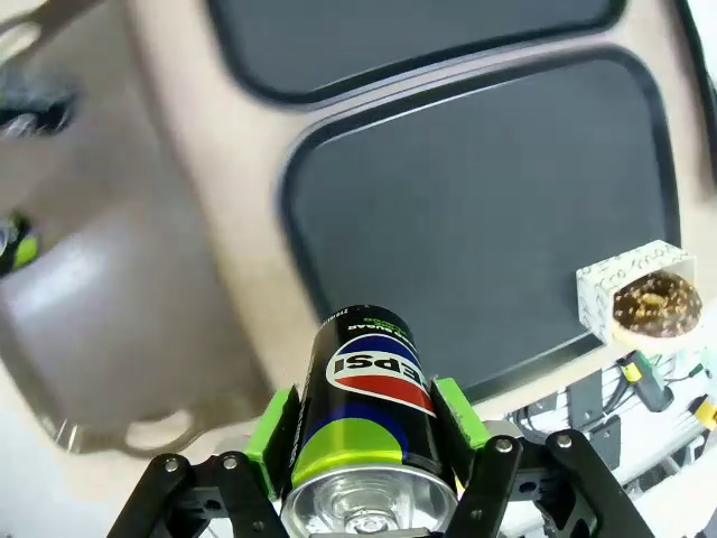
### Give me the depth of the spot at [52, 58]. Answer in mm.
231 millimetres

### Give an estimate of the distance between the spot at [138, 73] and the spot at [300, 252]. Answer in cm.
18.9 centimetres

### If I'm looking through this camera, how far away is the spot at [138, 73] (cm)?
24.7 centimetres

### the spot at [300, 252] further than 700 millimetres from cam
no

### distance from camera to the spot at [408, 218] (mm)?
296 millimetres

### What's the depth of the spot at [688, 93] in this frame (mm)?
267 millimetres

